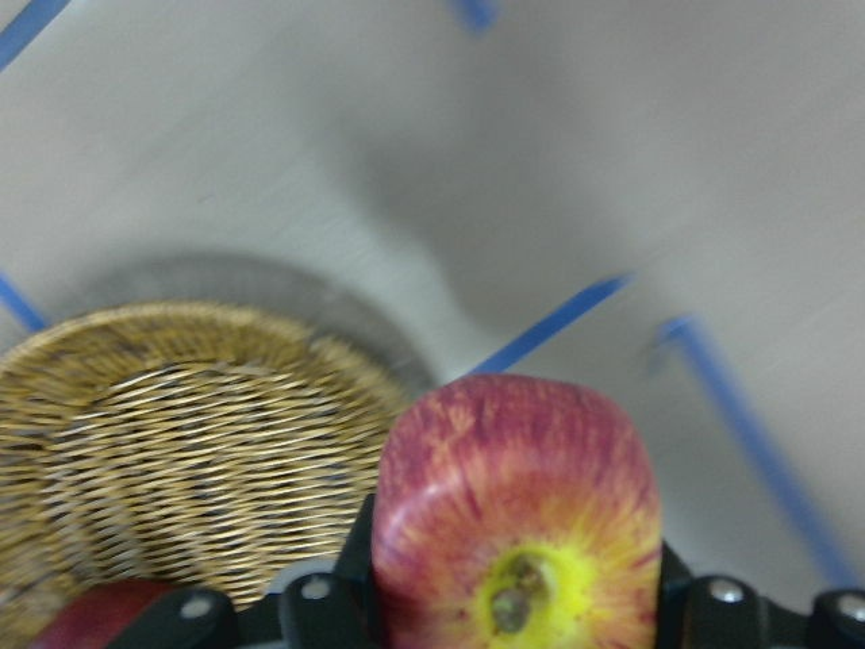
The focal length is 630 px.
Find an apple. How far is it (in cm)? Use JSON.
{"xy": [518, 510], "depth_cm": 11.1}
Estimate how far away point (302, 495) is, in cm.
27.7
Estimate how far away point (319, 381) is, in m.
0.26
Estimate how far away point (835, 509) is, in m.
0.30
